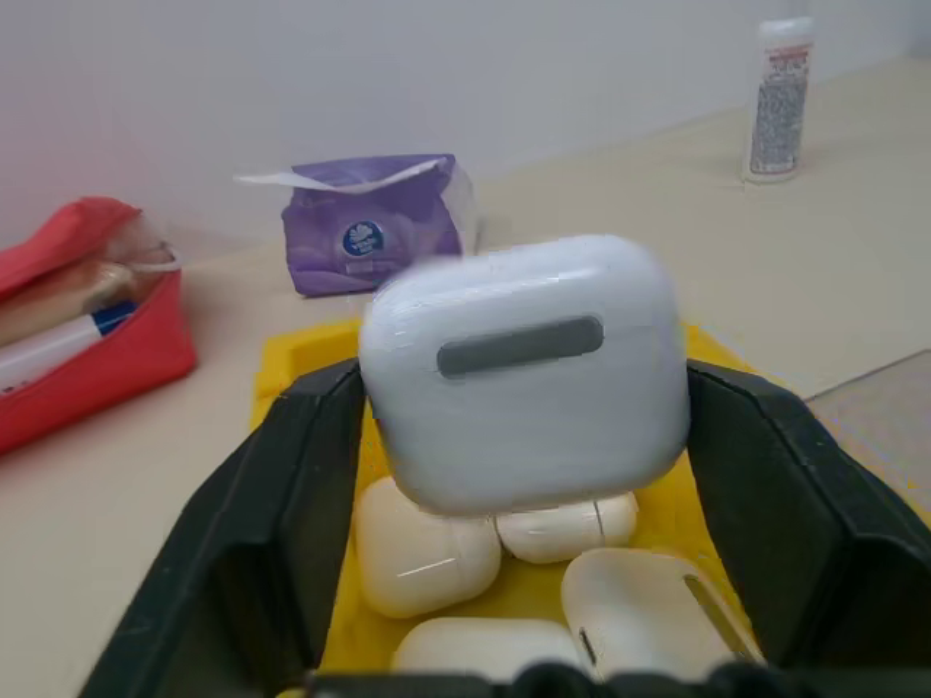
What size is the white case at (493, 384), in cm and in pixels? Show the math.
Actual size ≈ 4.9 cm
Edges: (374, 406), (682, 350)
Size in the image = √((682 − 374)² + (406 − 350)²) = 313 px
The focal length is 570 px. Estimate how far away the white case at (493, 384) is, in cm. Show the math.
Distance from the camera = focal length × actual size / size in the image = 570 × 4.9 / 313 = 8.9 cm
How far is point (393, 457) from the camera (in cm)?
9.5
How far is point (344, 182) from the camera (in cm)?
39.0
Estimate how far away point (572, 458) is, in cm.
9.1
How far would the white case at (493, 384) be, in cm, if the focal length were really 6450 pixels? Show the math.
Distance from the camera = focal length × actual size / size in the image = 6450 × 4.9 / 313 = 101.0 cm
